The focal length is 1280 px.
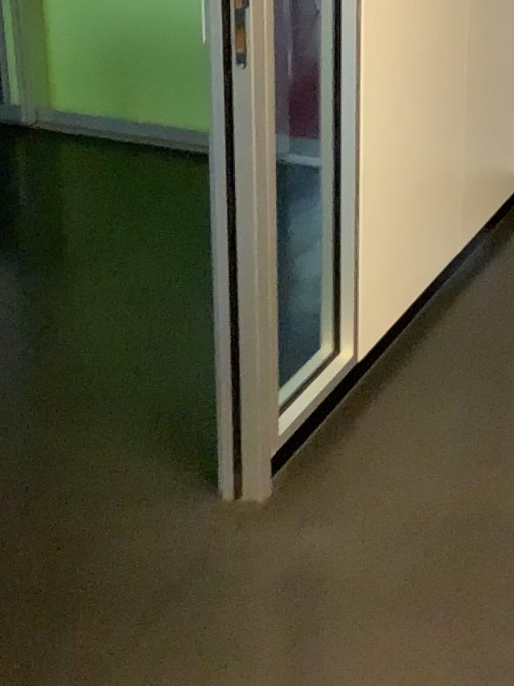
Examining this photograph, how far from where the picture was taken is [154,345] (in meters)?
3.41

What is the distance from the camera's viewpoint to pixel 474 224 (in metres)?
3.88

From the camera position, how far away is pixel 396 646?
231 cm

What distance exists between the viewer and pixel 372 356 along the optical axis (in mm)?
3279

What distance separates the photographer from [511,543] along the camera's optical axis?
2.57 m

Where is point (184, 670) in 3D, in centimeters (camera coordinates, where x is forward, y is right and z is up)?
(228, -12, -55)

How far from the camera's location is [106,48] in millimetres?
4917

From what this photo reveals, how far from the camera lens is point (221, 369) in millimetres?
2659

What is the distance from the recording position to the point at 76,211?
425 centimetres

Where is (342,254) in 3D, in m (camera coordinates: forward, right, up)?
(3.01, 0.20, 0.21)

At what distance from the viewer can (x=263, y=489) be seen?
276 centimetres

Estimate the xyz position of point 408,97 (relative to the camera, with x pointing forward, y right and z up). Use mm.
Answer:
(3143, 376, 611)
